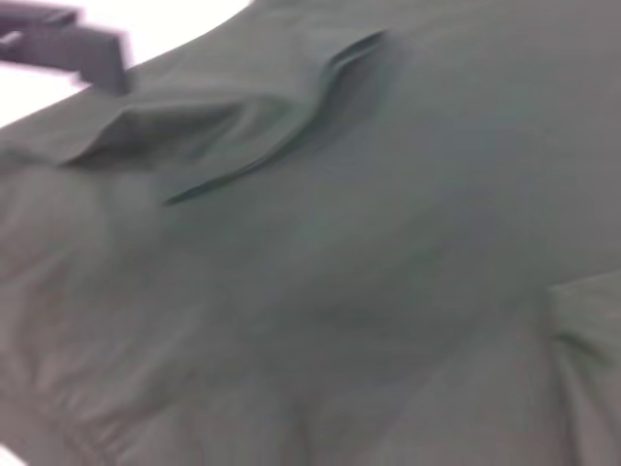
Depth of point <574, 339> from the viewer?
Roughly 0.251 metres.

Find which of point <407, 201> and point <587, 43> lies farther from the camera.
Point <587, 43>.

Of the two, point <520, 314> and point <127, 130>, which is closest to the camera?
Point <520, 314>.

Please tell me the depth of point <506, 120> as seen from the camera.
Roughly 0.327 metres.

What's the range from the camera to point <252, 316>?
Roughly 0.280 metres.

